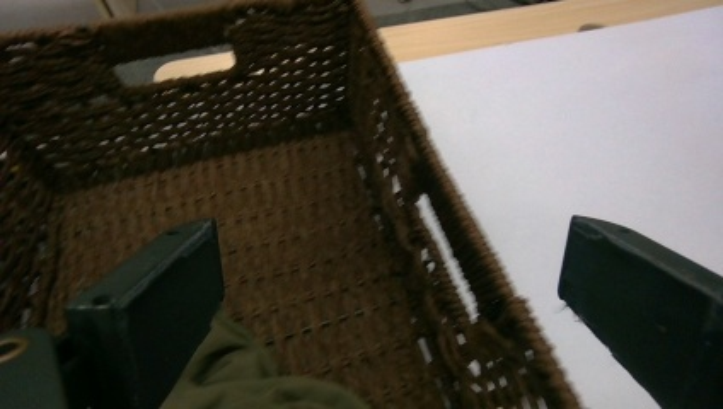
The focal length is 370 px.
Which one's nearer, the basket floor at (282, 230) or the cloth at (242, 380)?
The cloth is closest.

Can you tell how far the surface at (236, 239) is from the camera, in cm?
28.0 centimetres.

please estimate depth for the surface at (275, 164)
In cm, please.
Roughly 31.9 centimetres.

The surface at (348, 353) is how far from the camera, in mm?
I'd estimate 239 millimetres.

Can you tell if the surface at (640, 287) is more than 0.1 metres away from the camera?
no

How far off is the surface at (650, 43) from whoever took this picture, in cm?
Maybe 44.7 centimetres.

